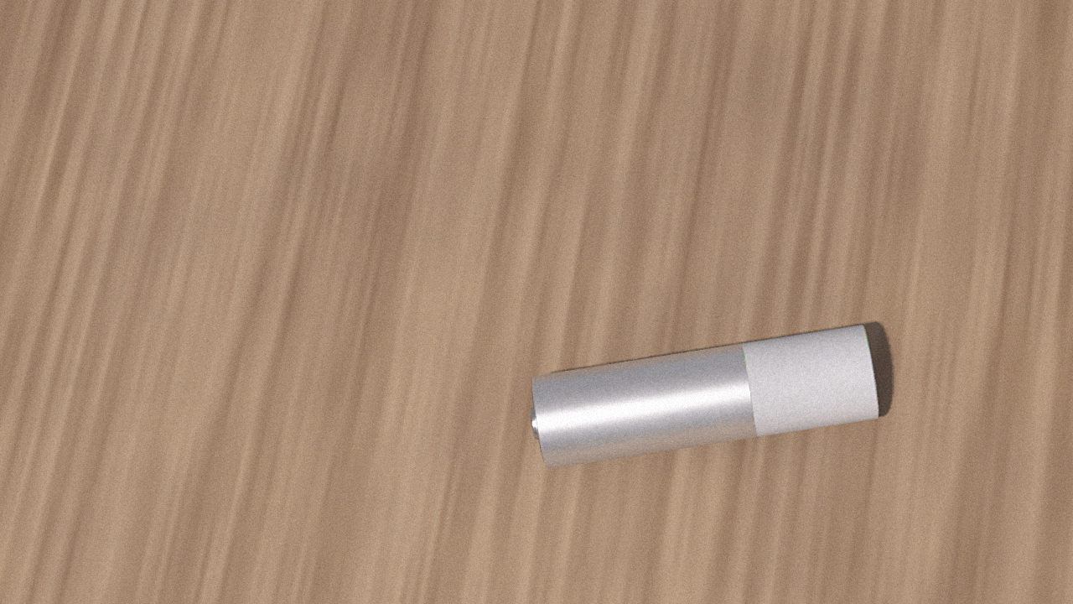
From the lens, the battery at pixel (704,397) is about 18.6 inches away.
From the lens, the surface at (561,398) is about 18.7 inches away.
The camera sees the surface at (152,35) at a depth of 21.1 inches.
